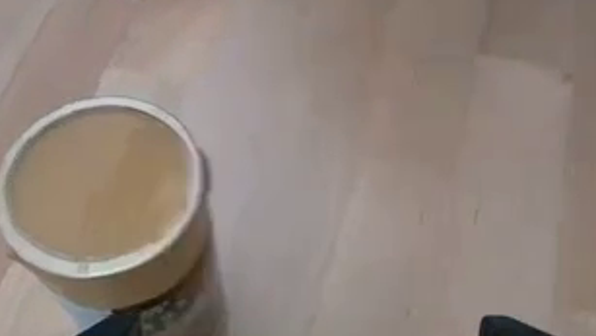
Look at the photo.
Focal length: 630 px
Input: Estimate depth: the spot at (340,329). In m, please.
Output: The spot at (340,329) lies at roughly 0.262 meters from the camera.
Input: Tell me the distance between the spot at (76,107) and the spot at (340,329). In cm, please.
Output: The segment joining the spot at (76,107) and the spot at (340,329) has a length of 14.4 centimeters.
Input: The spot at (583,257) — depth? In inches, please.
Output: The spot at (583,257) has a depth from the camera of 11.2 inches.
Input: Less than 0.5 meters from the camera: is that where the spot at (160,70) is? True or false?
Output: True
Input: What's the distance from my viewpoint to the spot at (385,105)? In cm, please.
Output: The camera is separated from the spot at (385,105) by 32.5 centimeters.
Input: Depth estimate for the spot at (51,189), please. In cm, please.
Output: The camera is separated from the spot at (51,189) by 17.1 centimeters.
